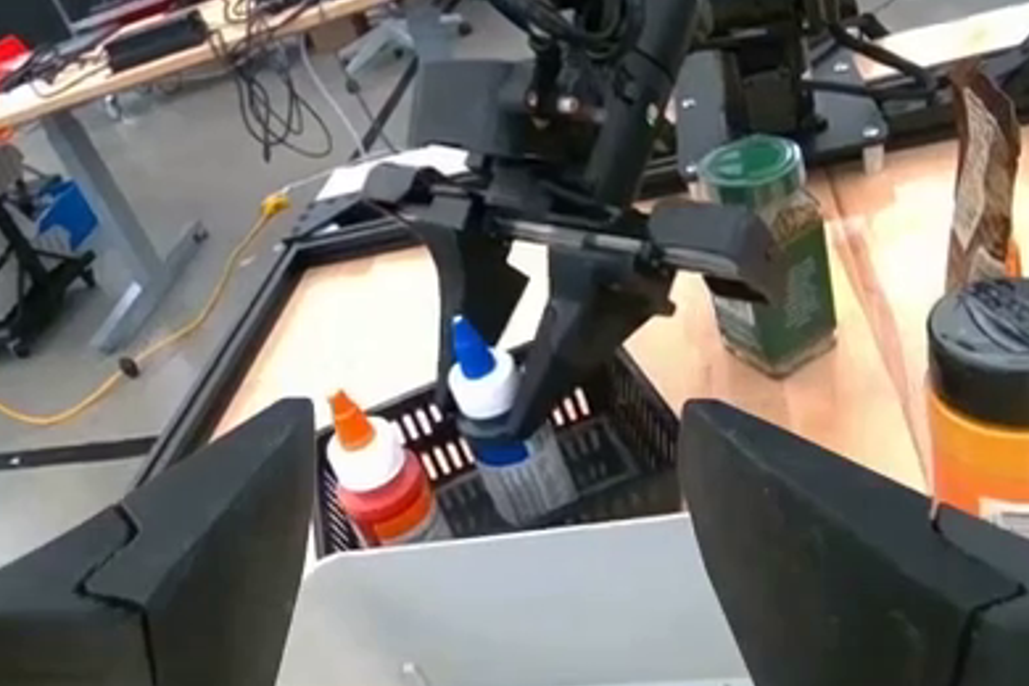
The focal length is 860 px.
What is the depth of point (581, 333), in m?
0.322
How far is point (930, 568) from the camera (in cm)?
6.3
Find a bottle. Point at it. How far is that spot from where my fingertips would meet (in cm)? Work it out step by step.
Where the fingertips would meet: pixel (505, 444), depth ~ 11.0 cm
Bottle: pixel (386, 499), depth ~ 32.3 cm
Ahead = object depth - fingertip depth = 32.3 - 11.0 = 21.3 cm
Right of the fingertips ~ -2.5 cm
Down from the fingertips ~ 5.8 cm
Distance = sqrt(ahead**2 + right**2 + down**2) = sqrt(21.3**2 + (-2.5)**2 + 5.8**2) = 22.2 cm
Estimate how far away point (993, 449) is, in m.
0.246
